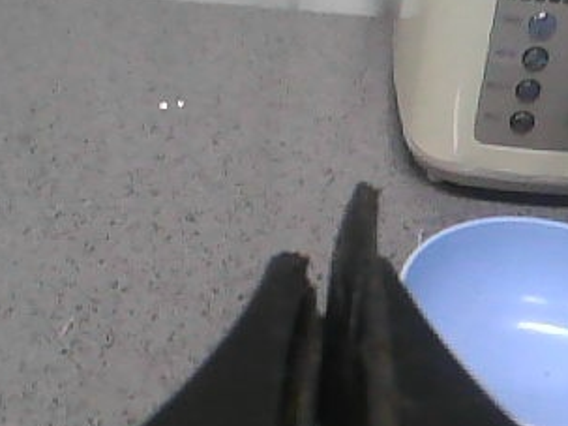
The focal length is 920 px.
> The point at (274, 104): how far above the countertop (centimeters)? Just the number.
0.0
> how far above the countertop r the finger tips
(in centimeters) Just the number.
23.8
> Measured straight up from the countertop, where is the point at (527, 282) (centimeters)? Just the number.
2.9
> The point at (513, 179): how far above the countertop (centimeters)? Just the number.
2.2
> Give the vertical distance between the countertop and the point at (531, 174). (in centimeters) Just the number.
2.7
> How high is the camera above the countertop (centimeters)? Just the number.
32.6
